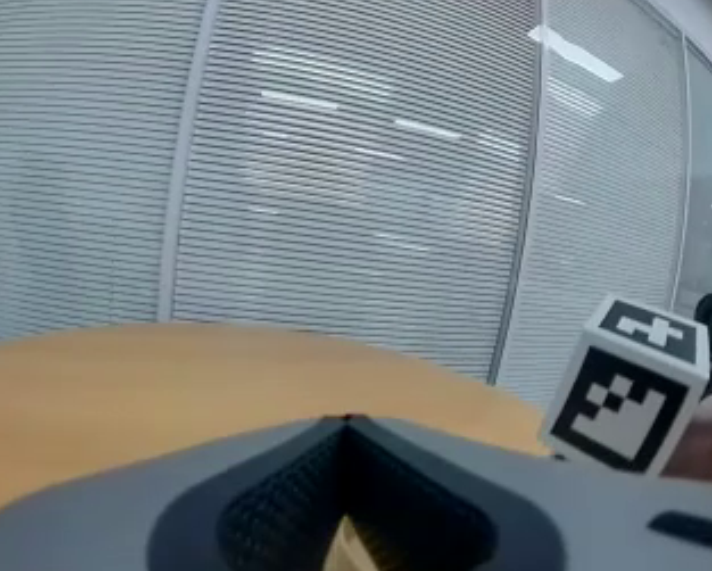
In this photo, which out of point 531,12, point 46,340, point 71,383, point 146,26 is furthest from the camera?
point 531,12

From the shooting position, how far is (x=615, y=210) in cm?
111.4

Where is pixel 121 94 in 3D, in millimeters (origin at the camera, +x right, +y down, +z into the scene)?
(-582, -469, 668)

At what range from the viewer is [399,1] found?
0.787 meters

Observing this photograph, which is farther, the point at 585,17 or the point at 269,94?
the point at 585,17

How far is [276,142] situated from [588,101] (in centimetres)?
109.6

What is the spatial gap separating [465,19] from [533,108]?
353mm

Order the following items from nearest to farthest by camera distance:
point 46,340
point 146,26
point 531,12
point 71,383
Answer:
point 71,383 → point 46,340 → point 146,26 → point 531,12

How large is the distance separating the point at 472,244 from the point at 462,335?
28.1cm

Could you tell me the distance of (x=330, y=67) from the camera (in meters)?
0.787

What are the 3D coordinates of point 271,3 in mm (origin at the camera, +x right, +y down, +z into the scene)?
(-214, -735, 710)

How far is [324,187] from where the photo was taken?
0.849 m

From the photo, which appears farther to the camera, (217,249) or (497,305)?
(497,305)

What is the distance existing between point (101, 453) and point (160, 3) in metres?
0.998

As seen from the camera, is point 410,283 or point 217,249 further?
point 410,283

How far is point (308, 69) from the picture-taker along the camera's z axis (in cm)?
77.4

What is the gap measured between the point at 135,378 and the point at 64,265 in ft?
1.749

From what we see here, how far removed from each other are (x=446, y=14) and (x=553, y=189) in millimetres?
647

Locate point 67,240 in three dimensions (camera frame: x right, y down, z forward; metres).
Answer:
(-0.733, -0.103, 0.704)

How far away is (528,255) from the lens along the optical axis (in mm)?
1036

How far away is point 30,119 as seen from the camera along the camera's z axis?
1.996 feet

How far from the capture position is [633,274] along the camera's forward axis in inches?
47.27

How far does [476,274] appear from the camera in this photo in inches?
39.85
